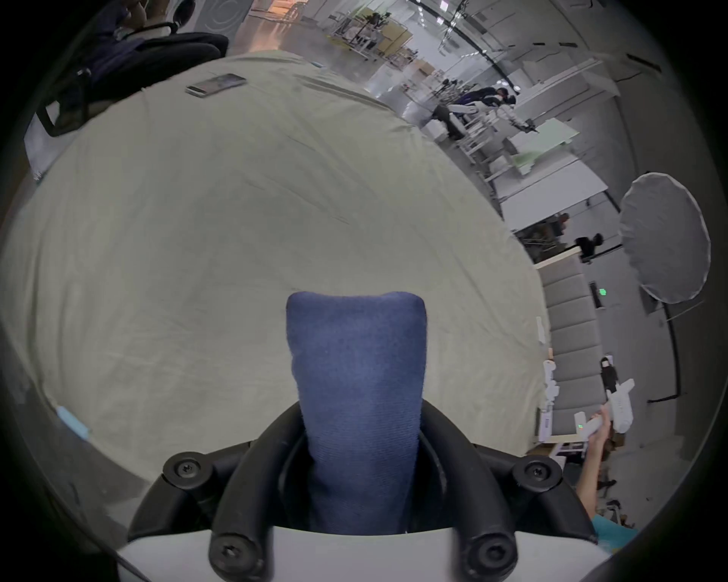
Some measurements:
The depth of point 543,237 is 3519 millimetres.
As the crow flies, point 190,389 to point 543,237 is 5416 millimetres.
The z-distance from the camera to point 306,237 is 292 millimetres.
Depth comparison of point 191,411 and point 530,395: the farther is point 530,395.
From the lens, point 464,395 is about 384 millimetres away.
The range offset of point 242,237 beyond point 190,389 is 81 millimetres.
